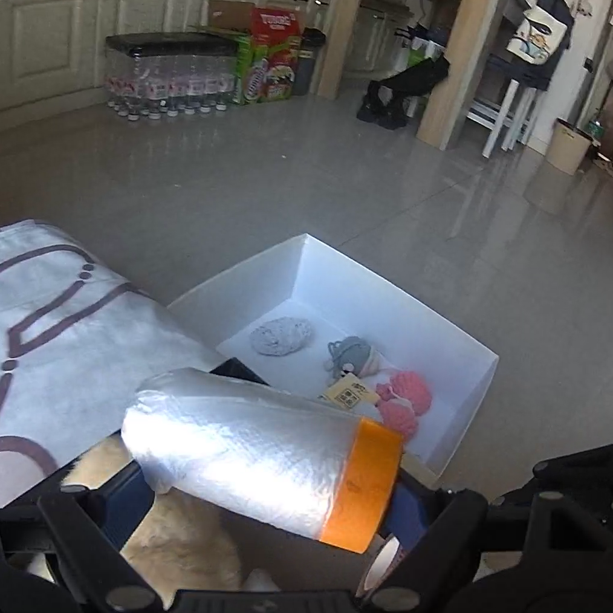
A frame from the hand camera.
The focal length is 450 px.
Query: Based on the image, is the plastic roll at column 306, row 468 more than 5.3 cm across?
Result: no
Query: Quick one: is the plastic roll farther from the lens than the white box at column 299, row 277, or closer?
Result: closer
Query: Image-space vertical direction needed to move the plastic roll onto the white box at column 299, row 277: up or down?
Result: up
